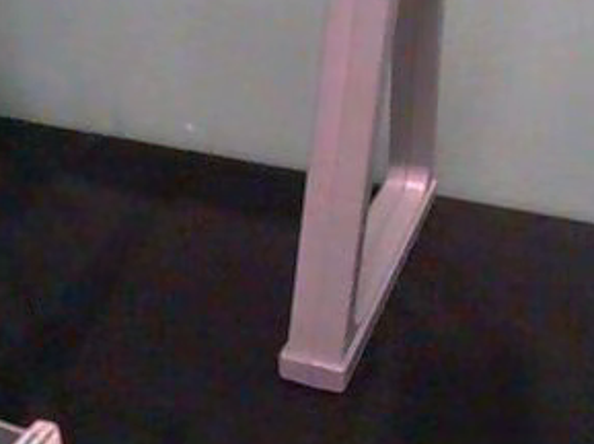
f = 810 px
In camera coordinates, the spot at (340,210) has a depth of 27.7 centimeters.
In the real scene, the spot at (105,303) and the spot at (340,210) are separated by 12.0 centimeters, point to point.
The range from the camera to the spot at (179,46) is 45.6 centimeters.
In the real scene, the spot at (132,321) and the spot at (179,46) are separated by 18.8 centimeters, point to point.
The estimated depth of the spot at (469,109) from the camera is 41.2 centimeters.
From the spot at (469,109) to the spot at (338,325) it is 17.2 centimeters.
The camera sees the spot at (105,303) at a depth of 33.9 centimeters.
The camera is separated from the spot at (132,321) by 32.8 centimeters.
